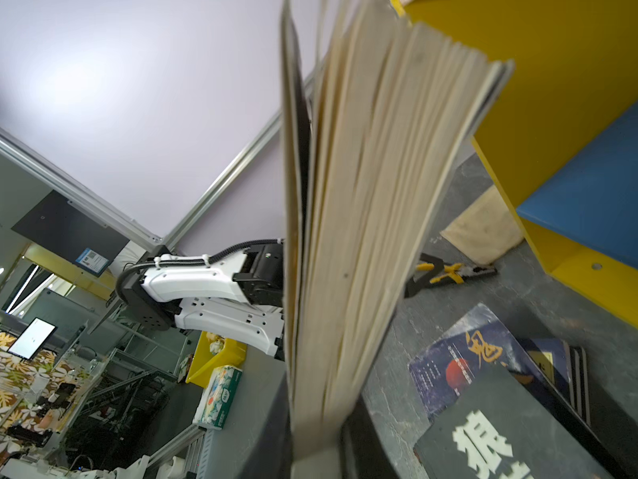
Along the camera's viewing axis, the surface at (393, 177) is 60 millimeters out.
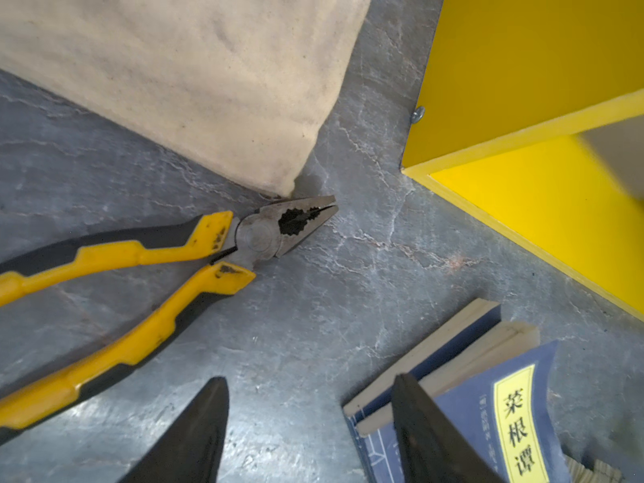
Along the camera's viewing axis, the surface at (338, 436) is 159 millimeters out.
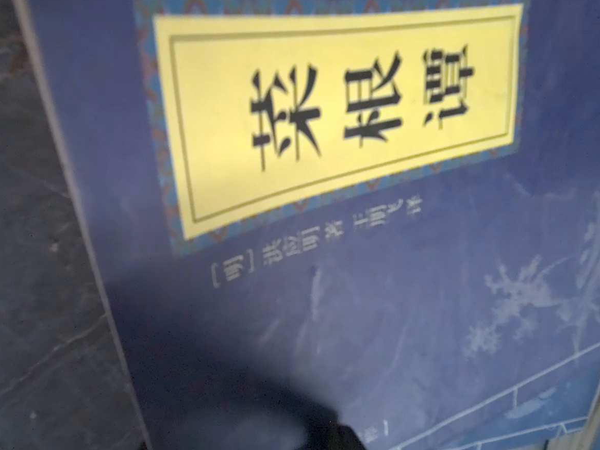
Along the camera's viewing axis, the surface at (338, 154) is 76 millimeters out.
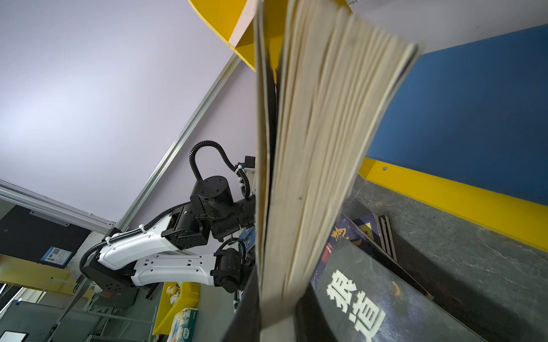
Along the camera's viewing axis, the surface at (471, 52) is 272 millimeters out.
